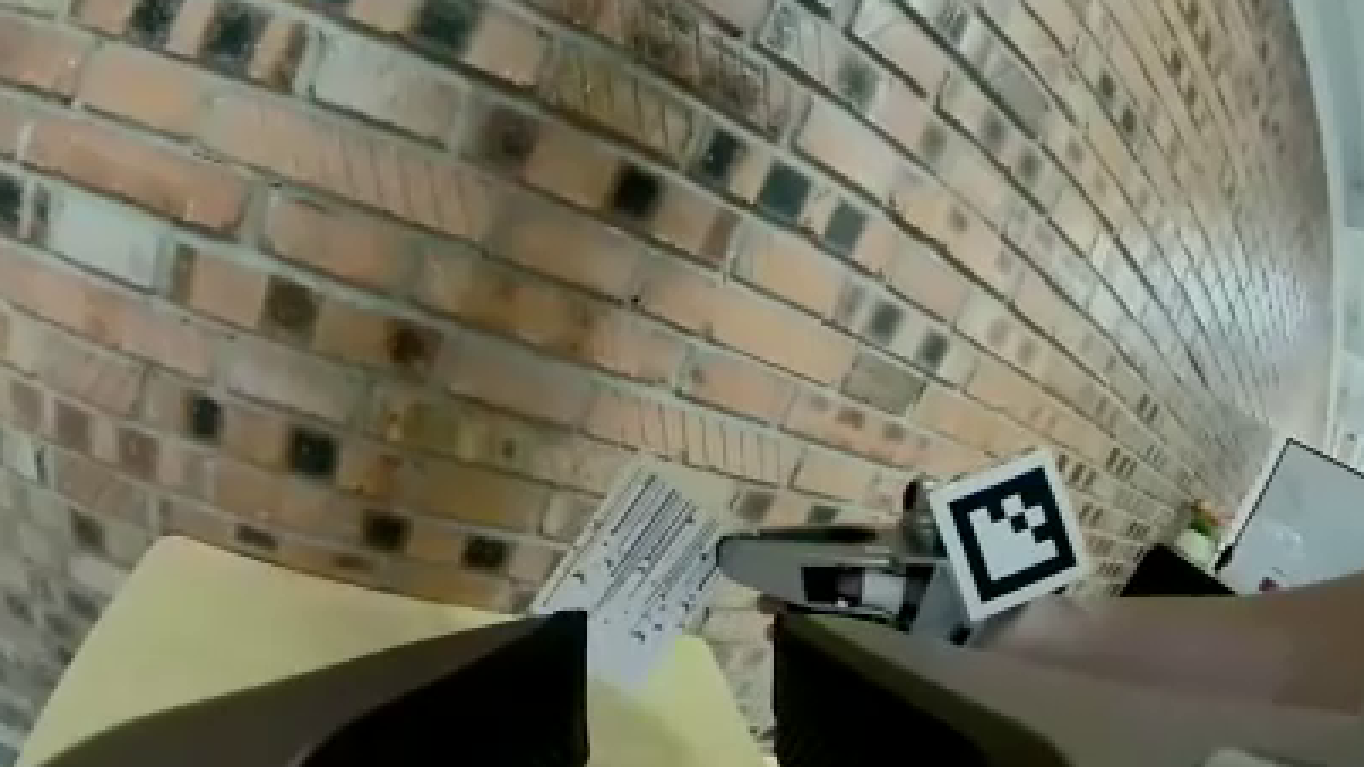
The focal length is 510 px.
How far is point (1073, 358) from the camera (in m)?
0.665
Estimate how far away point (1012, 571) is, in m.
0.206
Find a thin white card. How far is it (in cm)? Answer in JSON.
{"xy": [642, 568], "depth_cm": 31.2}
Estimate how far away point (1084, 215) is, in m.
0.566
